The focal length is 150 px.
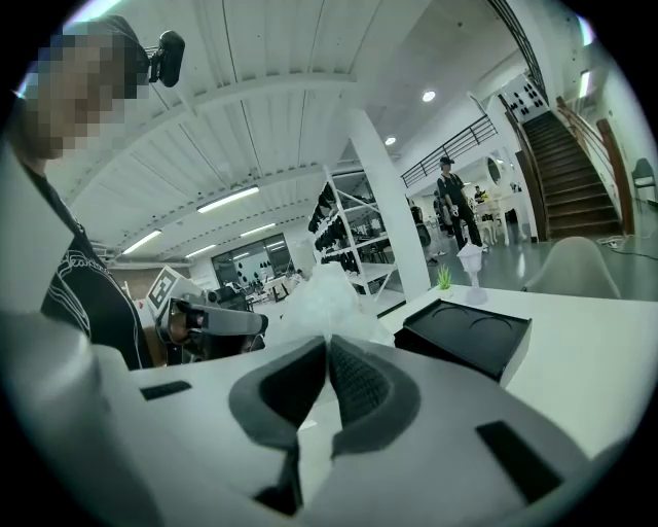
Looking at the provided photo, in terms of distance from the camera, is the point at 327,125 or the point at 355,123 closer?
the point at 355,123

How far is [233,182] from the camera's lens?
2.478 metres

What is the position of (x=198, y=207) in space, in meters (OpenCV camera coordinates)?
(-2.272, -0.940, 2.180)

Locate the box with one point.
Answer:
[468, 335]

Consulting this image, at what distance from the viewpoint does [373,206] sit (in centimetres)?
177.2

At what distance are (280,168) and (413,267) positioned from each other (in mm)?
2826

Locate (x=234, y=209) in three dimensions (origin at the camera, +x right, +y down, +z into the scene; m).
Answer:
(-2.342, -1.290, 3.445)

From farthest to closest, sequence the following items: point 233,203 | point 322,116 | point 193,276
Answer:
point 193,276 → point 233,203 → point 322,116

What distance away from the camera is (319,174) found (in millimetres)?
3095

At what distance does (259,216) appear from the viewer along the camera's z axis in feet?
14.613

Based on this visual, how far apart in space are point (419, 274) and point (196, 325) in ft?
5.997

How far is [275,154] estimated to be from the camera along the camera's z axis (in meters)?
2.218

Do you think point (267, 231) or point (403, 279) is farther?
point (267, 231)

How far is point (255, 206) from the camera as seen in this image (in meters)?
3.740

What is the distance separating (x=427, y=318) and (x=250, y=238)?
5.473 m

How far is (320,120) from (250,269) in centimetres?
469.5

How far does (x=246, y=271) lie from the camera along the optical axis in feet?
16.254

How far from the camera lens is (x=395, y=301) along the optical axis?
187.0cm
